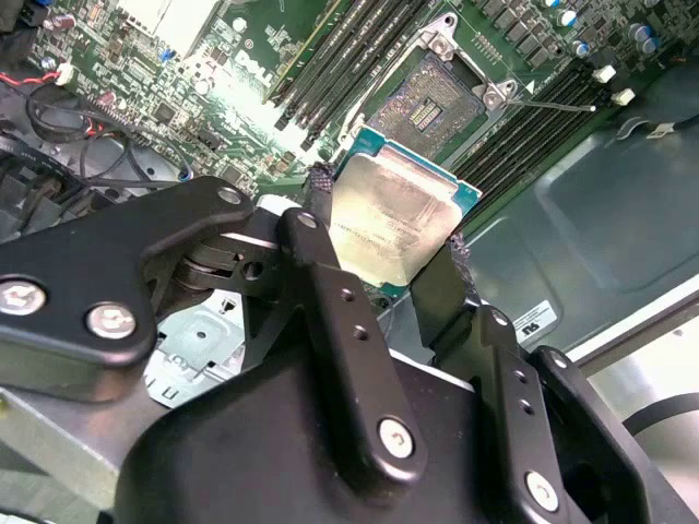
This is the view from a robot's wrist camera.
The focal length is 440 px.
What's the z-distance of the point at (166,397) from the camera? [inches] about 12.8 in
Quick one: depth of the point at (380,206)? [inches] about 5.6 in
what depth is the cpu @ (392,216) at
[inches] about 5.6 in
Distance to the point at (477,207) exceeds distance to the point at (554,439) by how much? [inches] about 8.3 in
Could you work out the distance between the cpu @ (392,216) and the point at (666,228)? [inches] about 5.8 in
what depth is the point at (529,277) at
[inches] about 10.0 in
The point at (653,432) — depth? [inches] about 12.1 in
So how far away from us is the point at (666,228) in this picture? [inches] about 7.9 in
